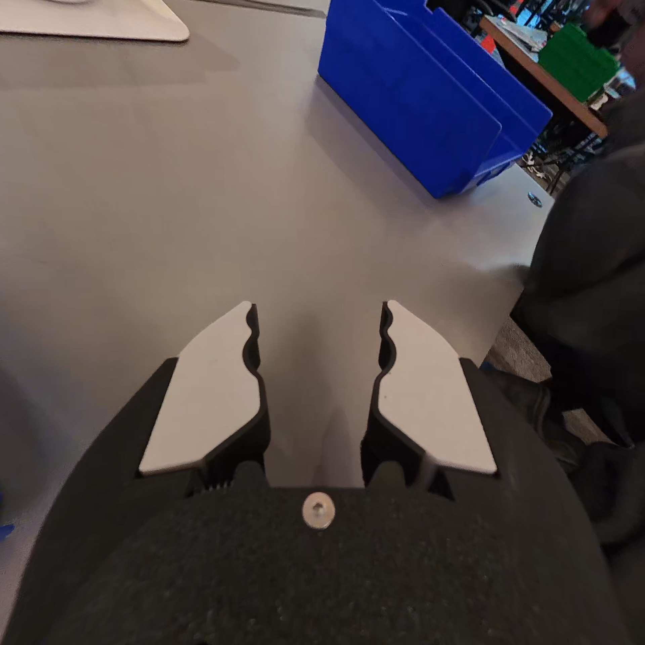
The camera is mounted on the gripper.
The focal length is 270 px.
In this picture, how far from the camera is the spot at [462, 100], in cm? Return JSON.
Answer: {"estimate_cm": 29.5}
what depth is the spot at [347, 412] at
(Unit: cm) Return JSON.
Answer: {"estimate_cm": 19.5}
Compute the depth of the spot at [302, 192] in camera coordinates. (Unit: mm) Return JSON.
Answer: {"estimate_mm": 278}
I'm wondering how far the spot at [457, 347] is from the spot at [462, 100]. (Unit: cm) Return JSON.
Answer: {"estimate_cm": 26.9}
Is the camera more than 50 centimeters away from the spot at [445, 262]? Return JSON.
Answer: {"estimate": false}
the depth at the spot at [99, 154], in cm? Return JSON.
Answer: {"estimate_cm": 21.1}
